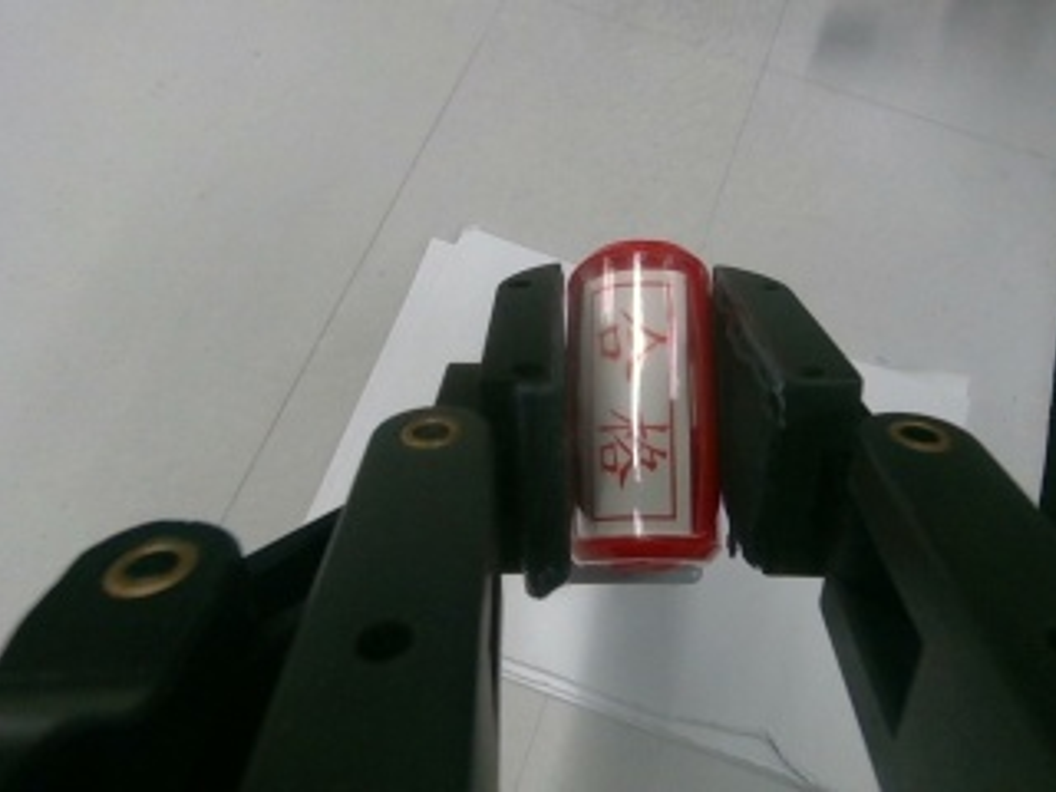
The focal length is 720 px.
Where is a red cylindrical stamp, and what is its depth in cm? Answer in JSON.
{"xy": [638, 288], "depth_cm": 10.5}
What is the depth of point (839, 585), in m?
0.08
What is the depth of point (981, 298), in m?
0.21
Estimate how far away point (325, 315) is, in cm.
19.9
